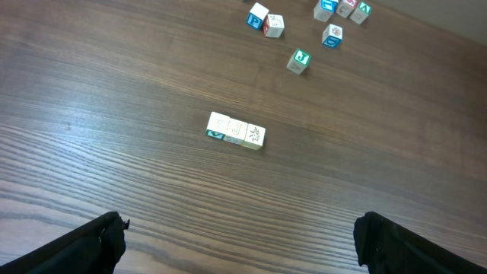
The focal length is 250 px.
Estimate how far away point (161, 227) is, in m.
0.345
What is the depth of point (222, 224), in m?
0.366
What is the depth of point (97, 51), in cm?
39.6
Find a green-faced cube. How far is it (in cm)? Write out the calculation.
Pixel: (298, 63)
Edges: (293, 71), (305, 52)
Apparent size = √((305 − 293)² + (71 − 52)²) = 22 px
Actual size ≈ 4.1 cm
Distance from the camera = focal length × actual size / apparent size = 250 × 4.1 / 22 = 46.6 cm
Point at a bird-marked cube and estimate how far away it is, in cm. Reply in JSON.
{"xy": [259, 11], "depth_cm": 46.8}
